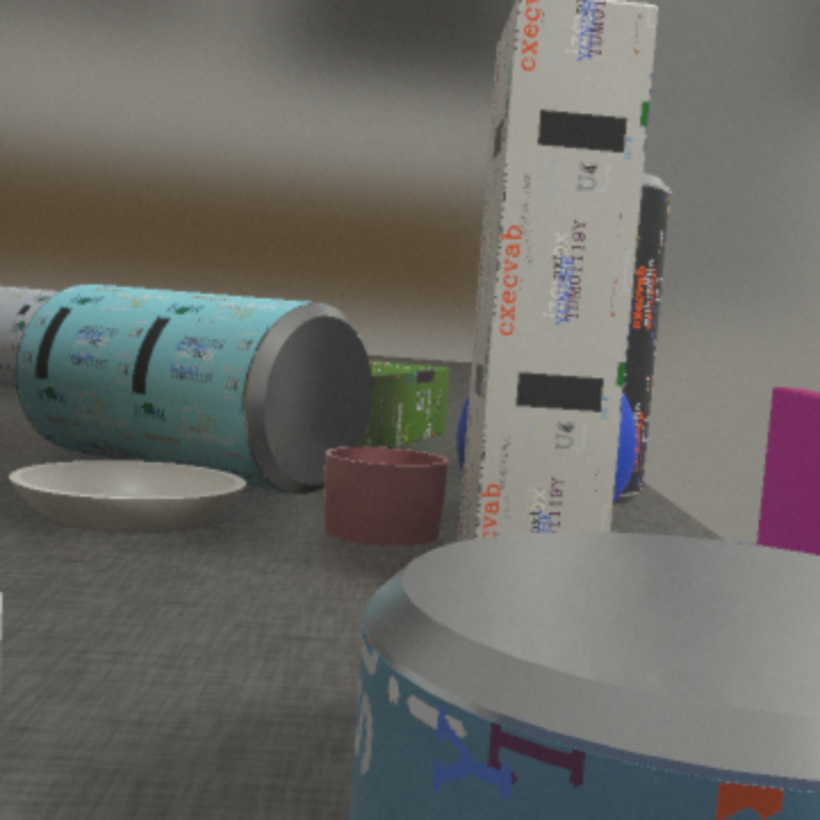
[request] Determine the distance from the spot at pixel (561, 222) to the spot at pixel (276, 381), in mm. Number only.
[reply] 137
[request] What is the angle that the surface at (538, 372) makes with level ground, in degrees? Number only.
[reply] 90
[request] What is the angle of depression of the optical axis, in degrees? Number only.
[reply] 5
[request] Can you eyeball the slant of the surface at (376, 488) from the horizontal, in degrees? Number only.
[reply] 89
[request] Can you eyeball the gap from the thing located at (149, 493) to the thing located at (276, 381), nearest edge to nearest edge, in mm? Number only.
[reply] 13
